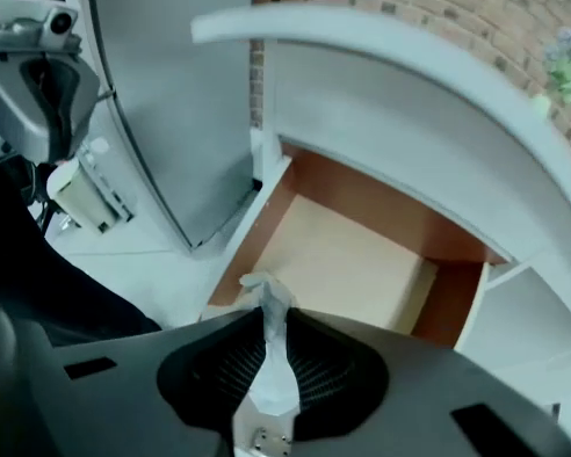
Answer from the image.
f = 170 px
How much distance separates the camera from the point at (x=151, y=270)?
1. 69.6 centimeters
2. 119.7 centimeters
1. 69.6 centimeters

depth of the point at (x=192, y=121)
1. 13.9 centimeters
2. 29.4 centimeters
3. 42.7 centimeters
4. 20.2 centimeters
3. 42.7 centimeters

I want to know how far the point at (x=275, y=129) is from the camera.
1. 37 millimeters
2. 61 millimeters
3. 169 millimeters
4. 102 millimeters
3. 169 millimeters

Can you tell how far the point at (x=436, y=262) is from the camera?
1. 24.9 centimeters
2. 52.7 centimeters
1. 24.9 centimeters

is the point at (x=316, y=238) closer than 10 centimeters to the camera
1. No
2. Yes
1. No

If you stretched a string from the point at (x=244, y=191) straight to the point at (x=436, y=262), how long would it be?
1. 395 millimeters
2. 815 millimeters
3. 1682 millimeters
2. 815 millimeters

